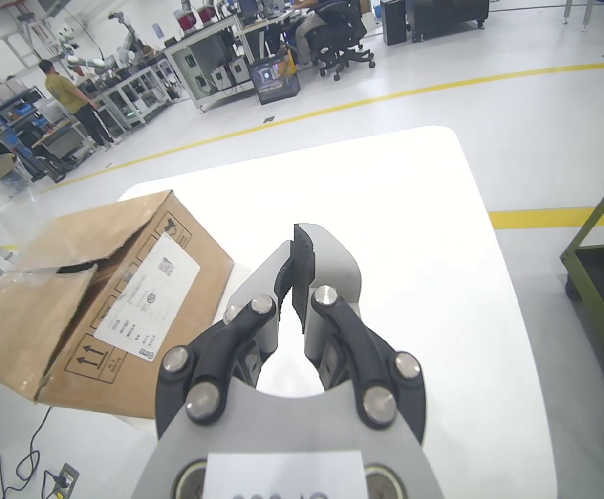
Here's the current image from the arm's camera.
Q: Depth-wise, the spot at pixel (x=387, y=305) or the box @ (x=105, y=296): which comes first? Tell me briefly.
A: the box @ (x=105, y=296)
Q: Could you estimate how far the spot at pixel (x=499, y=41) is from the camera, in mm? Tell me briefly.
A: Close to 1927 mm.
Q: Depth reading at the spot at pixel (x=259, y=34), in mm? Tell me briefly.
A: 2375 mm, roughly.
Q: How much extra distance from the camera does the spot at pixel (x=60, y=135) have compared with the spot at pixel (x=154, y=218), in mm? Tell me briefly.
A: Depth difference is 3448 mm.
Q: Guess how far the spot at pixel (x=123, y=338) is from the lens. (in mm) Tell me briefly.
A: 227 mm or so.
